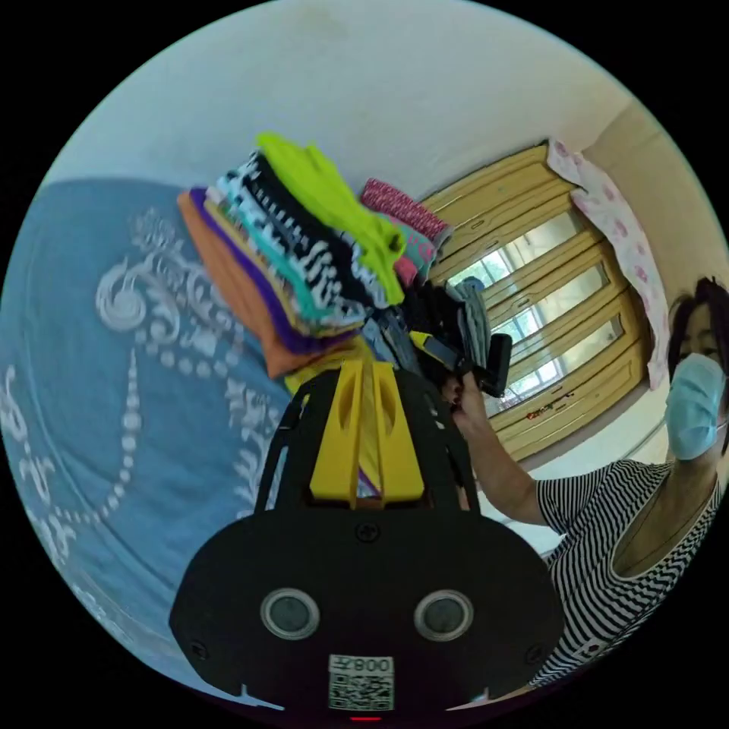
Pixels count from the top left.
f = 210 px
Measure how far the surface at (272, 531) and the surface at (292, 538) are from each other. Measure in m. About 0.006 meters.
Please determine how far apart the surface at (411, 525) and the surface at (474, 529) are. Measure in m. Around 0.018 meters, point to point.
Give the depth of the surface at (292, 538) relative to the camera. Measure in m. That's 0.044 meters.
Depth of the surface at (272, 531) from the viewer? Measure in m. 0.045 meters.
